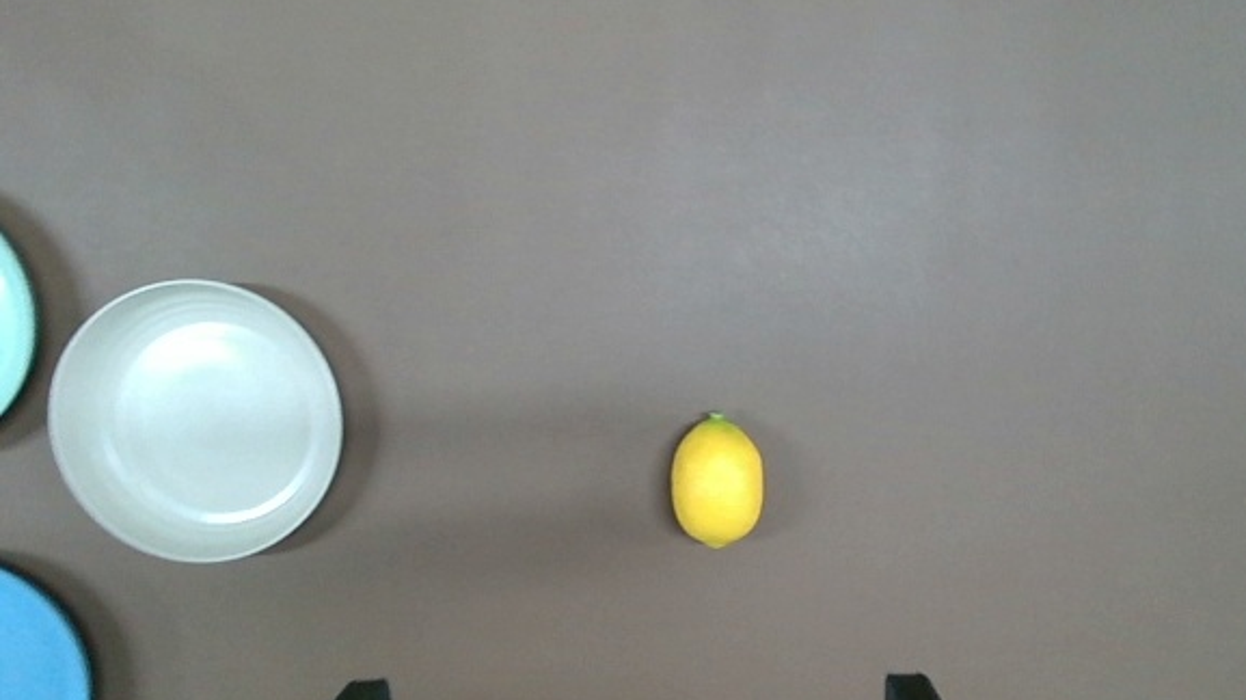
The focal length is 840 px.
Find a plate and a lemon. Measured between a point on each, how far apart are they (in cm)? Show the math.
Plate: pixel (195, 402), depth: about 58.6 cm
Lemon: pixel (718, 465), depth: about 55.4 cm
Difference in the image plane: about 37.0 cm
Depth difference = 58.6 - 55.4 = 3.2 cm
Straight-line distance = sqrt(difference in the image plane^2 + depth difference^2) = sqrt(37.0^2 + 3.2^2) = 37.1 cm
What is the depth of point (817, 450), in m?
0.61
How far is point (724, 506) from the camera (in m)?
0.55
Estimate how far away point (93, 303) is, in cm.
58.3
